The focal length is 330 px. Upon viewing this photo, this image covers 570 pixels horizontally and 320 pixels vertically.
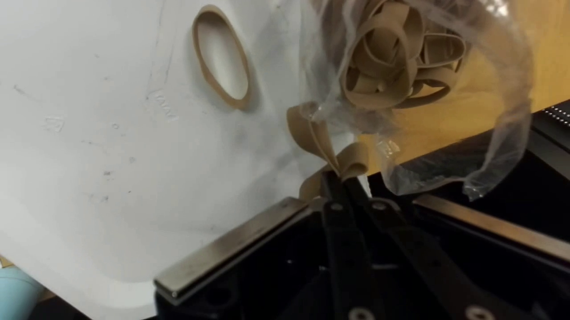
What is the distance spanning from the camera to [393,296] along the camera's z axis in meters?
0.085

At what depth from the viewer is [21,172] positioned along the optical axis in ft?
0.674

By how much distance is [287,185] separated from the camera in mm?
234

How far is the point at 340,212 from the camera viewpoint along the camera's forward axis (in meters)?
0.116

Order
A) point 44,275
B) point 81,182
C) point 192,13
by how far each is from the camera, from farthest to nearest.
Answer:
point 44,275 → point 81,182 → point 192,13

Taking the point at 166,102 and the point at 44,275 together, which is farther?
the point at 44,275

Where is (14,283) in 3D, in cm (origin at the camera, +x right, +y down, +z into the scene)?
(-37.0, 16.9, 44.8)

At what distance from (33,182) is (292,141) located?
0.555ft

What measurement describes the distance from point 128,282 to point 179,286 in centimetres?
22.7

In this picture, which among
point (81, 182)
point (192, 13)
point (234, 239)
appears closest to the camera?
point (234, 239)

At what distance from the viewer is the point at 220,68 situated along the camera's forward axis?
18.1cm

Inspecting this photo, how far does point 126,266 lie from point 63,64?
165mm

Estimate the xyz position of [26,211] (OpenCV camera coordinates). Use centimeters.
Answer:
(-17.6, 3.5, 22.3)

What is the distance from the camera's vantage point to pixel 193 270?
92mm

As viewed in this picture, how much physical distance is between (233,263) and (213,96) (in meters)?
0.119

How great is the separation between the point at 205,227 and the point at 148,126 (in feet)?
0.300

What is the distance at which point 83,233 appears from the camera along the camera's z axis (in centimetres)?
24.0

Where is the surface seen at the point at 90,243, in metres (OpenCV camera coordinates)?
(-0.146, 0.062, 0.246)

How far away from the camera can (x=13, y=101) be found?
0.591ft

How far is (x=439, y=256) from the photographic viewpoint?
0.088 metres

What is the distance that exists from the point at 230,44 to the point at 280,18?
0.030 meters

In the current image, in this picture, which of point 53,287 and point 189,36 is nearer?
point 189,36

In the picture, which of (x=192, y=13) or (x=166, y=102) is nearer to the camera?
(x=192, y=13)
